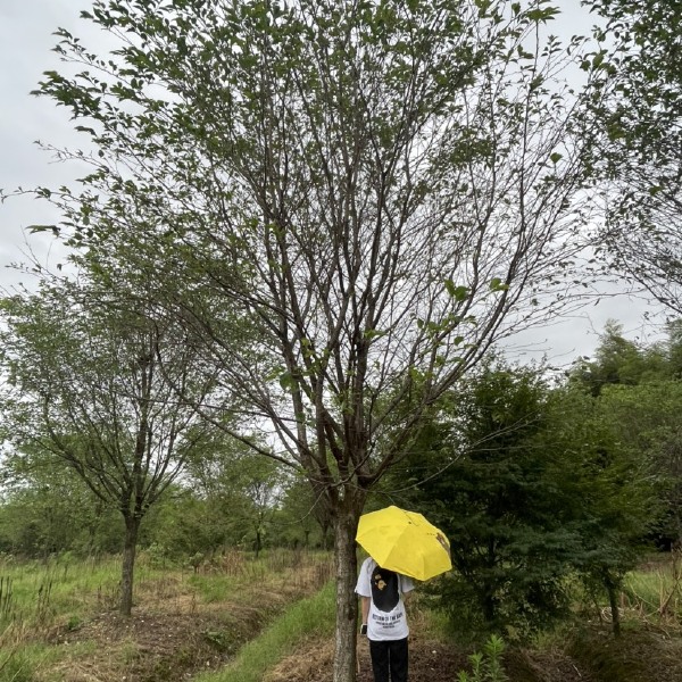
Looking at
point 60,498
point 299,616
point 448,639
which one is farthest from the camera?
point 60,498

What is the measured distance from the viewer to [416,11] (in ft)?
13.3

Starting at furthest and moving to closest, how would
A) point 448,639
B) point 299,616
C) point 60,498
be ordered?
point 60,498 → point 299,616 → point 448,639

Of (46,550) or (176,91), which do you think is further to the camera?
(46,550)

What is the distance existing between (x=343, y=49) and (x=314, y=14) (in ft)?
1.46

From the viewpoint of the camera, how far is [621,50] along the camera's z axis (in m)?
4.28

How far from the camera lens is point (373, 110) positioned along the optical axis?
14.4 feet

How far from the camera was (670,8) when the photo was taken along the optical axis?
418 cm

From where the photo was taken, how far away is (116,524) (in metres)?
20.0

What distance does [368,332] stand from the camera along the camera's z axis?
323cm

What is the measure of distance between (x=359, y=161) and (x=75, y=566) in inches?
572

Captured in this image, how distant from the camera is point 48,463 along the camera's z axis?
338 inches

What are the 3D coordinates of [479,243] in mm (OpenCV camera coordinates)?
(1129, -795, 4418)

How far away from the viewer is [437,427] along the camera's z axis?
5949mm

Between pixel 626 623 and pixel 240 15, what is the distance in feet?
27.7

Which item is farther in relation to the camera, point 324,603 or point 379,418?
point 324,603

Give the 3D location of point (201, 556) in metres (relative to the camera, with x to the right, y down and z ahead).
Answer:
(-3.80, 5.88, 14.74)

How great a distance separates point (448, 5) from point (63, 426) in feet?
25.8

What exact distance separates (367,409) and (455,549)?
7.03 ft

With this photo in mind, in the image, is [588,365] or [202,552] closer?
[588,365]

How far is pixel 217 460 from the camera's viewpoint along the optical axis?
380 inches

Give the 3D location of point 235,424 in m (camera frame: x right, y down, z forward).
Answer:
(-1.08, 0.86, 5.54)

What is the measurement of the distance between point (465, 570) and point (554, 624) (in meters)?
1.02
